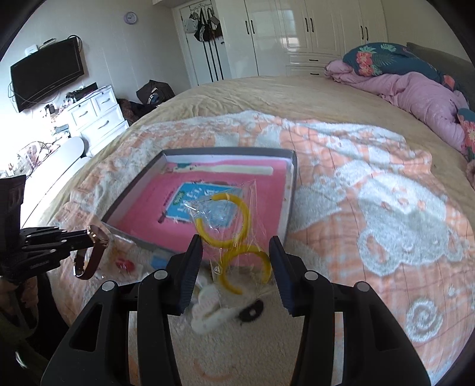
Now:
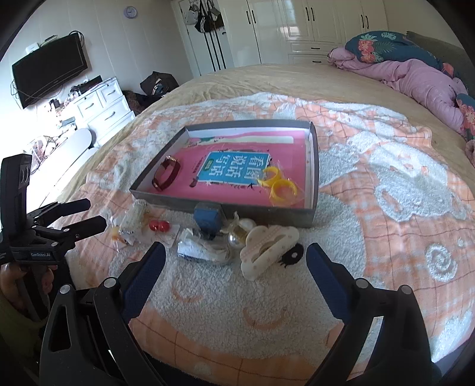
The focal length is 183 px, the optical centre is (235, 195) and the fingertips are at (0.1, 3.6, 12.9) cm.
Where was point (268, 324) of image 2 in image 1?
[216, 377]
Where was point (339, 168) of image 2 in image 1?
[320, 209]
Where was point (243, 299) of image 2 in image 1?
[195, 350]
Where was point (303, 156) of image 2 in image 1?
[281, 191]
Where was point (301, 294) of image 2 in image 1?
[253, 354]
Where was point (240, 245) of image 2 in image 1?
[193, 300]
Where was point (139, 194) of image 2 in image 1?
[108, 227]
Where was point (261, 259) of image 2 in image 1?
[212, 319]
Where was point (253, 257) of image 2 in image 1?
[204, 315]
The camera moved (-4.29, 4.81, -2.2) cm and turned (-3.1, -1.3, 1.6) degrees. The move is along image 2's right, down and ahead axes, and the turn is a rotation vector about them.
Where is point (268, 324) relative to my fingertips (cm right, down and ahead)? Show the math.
Same point in image 1: (216, 377)
Lens distortion: too large to triangulate
Depth by eye ≈ 14.3 cm
Right of the camera ≈ 3.1 cm
Down from the camera ≈ 12.4 cm
From the fingertips = (right, down, depth) − fingertips = (3.1, 12.4, 14.3) − (0.1, 3.6, 12.9) = (3.0, 8.8, 1.4) cm
Between the fingers? no
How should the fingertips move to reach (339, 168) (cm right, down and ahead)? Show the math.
Same point in image 1: (320, 209)
Lens distortion: too large to triangulate
Depth by eye ≈ 26.6 cm
Right of the camera ≈ 17.2 cm
Down from the camera ≈ -4.6 cm
From the fingertips = (right, down, depth) − fingertips = (17.2, -4.6, 26.6) − (0.1, 3.6, 12.9) = (17.1, -8.2, 13.7) cm
Between the fingers? no
